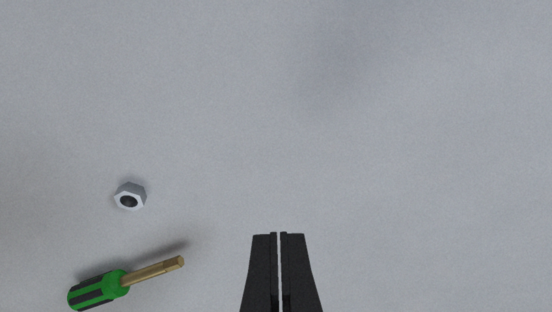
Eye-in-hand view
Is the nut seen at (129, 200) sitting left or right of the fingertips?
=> That's left.
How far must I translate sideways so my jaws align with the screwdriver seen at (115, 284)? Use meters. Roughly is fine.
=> 0.10 metres left, roughly.
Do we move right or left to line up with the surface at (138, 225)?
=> Going by the photo, left.
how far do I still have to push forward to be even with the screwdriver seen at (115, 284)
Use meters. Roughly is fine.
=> Approximately 0.04 metres.
